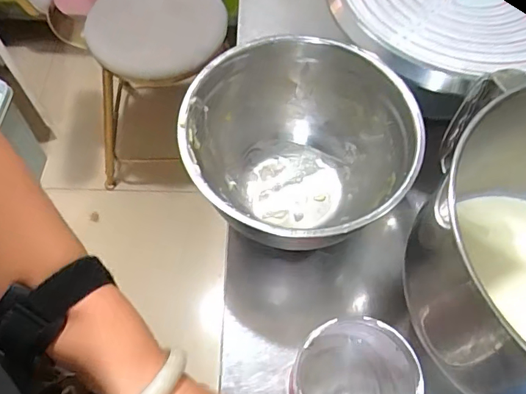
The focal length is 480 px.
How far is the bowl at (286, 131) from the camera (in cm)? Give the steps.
Edge pixels: (177, 143), (425, 143)
True size ≈ 24.5 cm
Apparent size = 425 - 177 = 248 px
Depth = focal length * true size / apparent size = 480 * 24.5 / 248 = 47.4 cm
